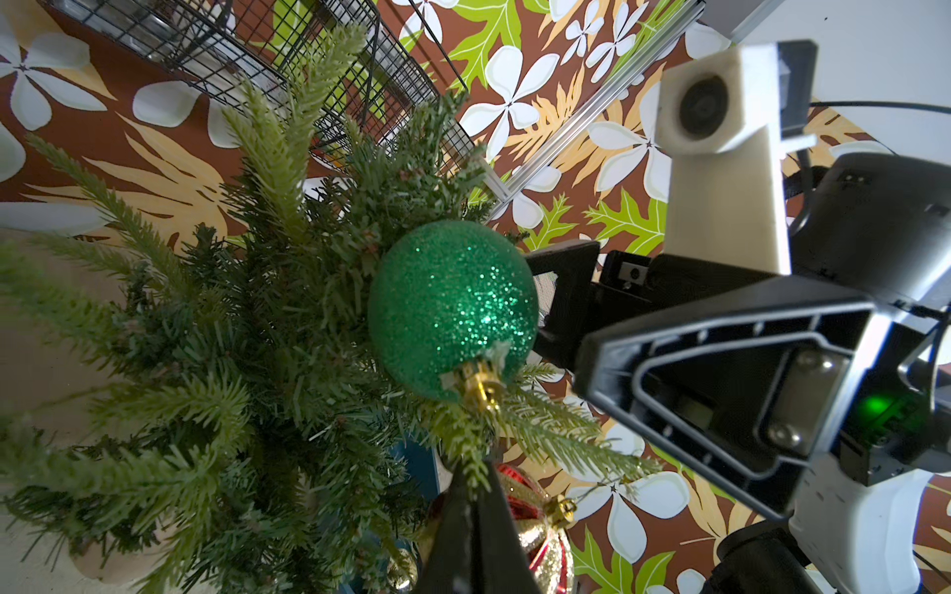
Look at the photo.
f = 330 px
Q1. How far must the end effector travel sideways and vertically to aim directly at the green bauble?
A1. You'd go 0.2 inches to the left and 1.7 inches up.

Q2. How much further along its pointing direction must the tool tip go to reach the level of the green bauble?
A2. About 1.0 inches.

